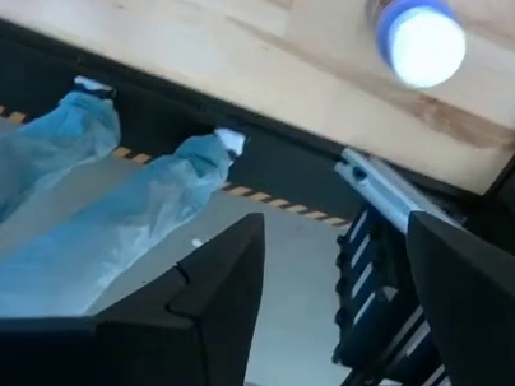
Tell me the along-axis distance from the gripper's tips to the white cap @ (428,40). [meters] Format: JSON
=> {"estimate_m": 0.053}
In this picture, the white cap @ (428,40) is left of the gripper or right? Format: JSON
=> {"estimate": "right"}
